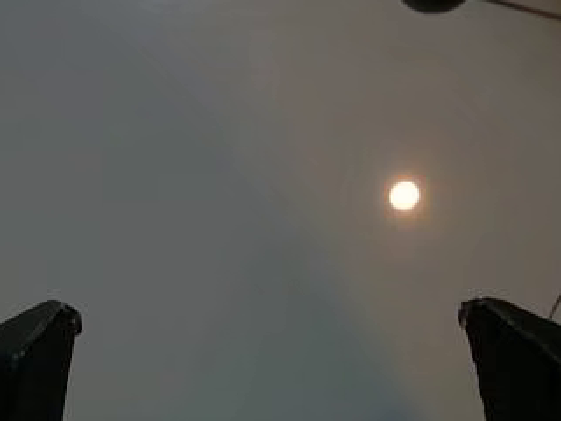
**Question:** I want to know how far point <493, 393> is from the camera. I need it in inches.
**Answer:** Estimated at 4.1 inches.

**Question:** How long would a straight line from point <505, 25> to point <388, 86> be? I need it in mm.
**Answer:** Roughly 102 millimetres.

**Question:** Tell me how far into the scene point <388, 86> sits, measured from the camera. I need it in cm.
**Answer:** Around 61.4 centimetres.

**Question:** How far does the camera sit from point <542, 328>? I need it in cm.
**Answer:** 9.4 centimetres from the camera.

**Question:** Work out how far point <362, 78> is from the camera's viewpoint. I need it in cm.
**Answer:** About 61.1 centimetres.

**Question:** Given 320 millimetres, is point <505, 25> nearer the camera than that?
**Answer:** no

